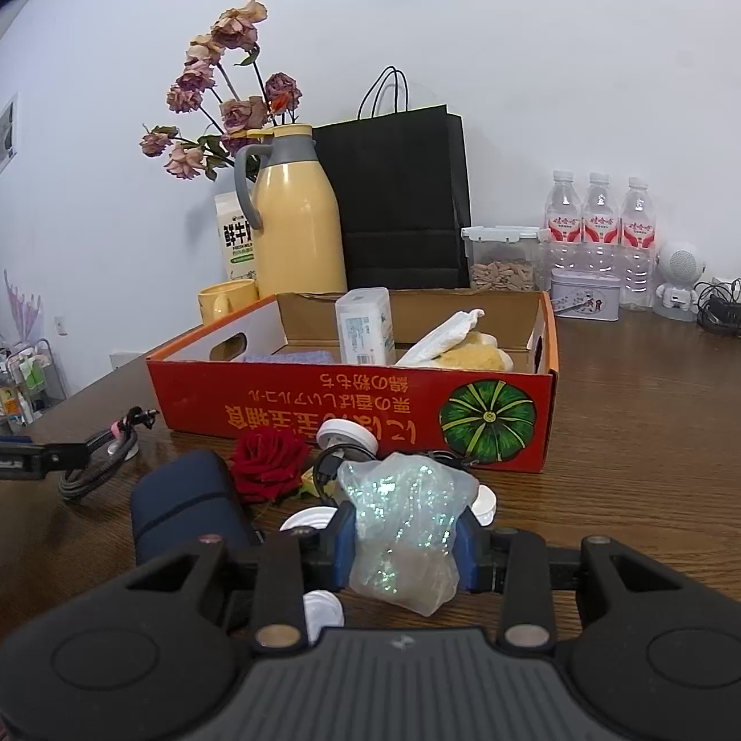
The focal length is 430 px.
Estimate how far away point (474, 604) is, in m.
0.18
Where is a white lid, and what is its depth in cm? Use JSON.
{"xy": [335, 431], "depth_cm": 26.6}
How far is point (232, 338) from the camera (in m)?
0.44
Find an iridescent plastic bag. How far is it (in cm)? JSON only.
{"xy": [411, 500], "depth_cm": 13.7}
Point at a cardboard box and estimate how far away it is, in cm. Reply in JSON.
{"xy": [493, 418], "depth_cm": 25.7}
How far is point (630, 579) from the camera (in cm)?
7.5
